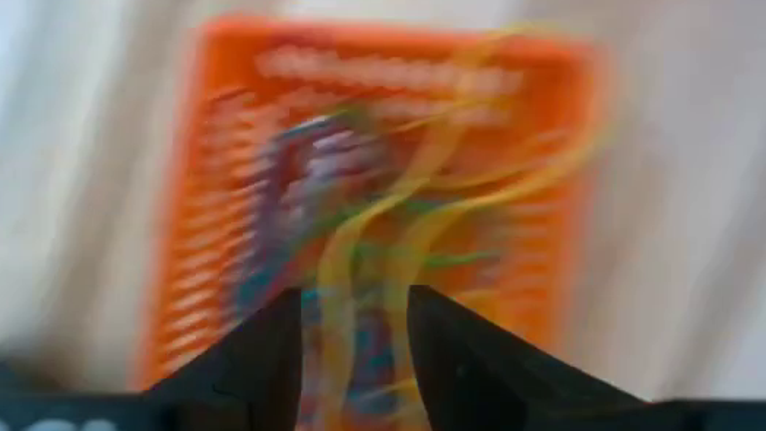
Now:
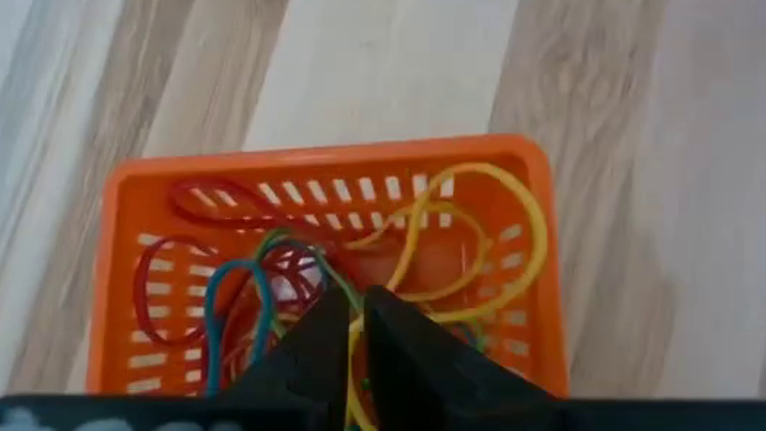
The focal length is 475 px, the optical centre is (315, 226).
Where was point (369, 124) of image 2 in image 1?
out of view
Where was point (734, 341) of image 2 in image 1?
[729, 212]
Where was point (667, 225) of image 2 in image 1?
[691, 107]
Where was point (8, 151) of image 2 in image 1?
[78, 10]
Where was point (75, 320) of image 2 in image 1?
[144, 168]
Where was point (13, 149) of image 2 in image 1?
[83, 9]
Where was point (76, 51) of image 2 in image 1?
out of view
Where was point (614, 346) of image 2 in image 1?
[622, 212]
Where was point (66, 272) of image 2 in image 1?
[135, 126]
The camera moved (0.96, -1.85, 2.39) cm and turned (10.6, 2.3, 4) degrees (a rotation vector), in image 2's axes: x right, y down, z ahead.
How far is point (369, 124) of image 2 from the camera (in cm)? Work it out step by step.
Match in image 1: out of view, so can't triangulate
Depth ≈ 17.6 cm
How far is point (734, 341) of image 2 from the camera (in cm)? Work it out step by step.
Match in image 1: (729, 212)
Lens distortion: small
With the camera's turn undone = (729, 212) rotated by (-10.6, -2.3, -4) degrees = (700, 272)
Shift in y = 272 − 341 = -69 px
Pixels from centre = 272 − 226 = 46 px
Depth = (focal length × move down − pixels from centre × move ahead) ÷ shift = (475 × (-1.85) − 46 × 2.39) ÷ (-69) = (-878.75 − 109.94) ÷ (-69) = -988.69 ÷ (-69) = 14.3 cm
